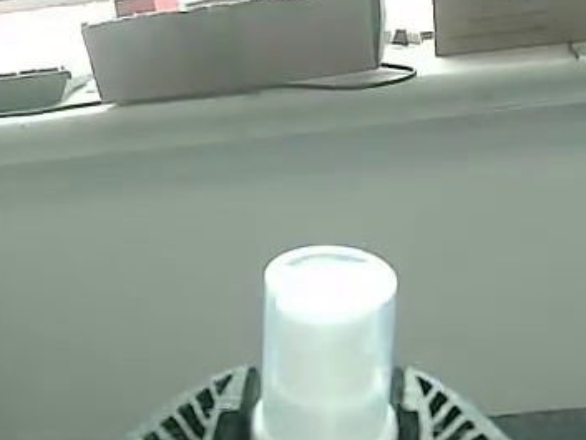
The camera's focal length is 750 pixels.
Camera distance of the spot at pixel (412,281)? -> Approximately 518 millimetres.
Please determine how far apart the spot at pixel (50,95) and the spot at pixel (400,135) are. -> Around 228 millimetres.
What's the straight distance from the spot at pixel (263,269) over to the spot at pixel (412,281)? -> I'd say 105 millimetres.
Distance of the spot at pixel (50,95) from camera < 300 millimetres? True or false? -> false
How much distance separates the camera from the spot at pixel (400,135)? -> About 480 millimetres.
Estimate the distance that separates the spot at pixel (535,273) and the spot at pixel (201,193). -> Straight line: 235 millimetres.
